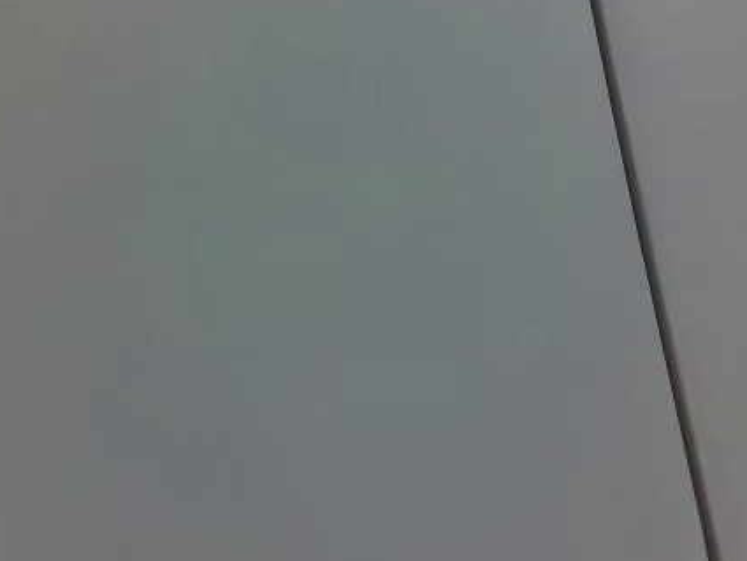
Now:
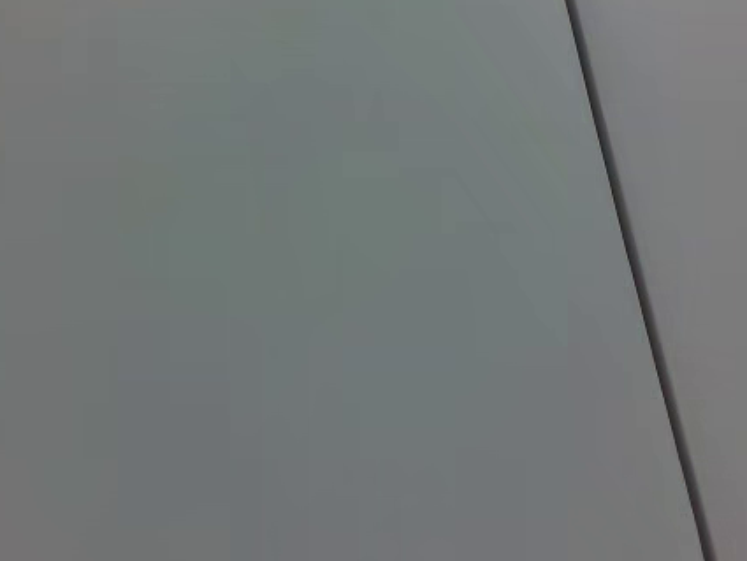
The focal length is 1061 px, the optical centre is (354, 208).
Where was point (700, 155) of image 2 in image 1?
[721, 161]
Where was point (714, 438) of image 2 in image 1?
[724, 448]
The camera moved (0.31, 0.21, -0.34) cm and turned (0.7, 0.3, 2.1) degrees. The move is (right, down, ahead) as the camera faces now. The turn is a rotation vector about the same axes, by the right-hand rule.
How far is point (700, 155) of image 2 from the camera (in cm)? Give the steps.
In image 1: (721, 161)
Lens distortion: small
Without the rotation = (721, 161) rotated by (-0.7, -0.3, -2.1) degrees = (713, 161)
Parallax in x = 713 - 700 = 13 px
Pixels from centre = 713 - 354 = 359 px
Depth = (focal length * move right - pixels from centre * move ahead) / parallax = (1061 * 0.31 - 359 * (-0.34)) / 13 = (328.91 - (-122.06)) / 13 = 450.97 / 13 = 34.7 cm
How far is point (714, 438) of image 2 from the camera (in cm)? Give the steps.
In image 1: (724, 448)
Lens distortion: small
Without the rotation = (724, 448) rotated by (-0.7, -0.3, -2.1) degrees = (728, 448)
Parallax in x = 728 - 714 = 14 px
Pixels from centre = 728 - 354 = 374 px
Depth = (focal length * move right - pixels from centre * move ahead) / parallax = (1061 * 0.31 - 374 * (-0.34)) / 14 = (328.91 - (-127.16)) / 14 = 456.07 / 14 = 32.6 cm
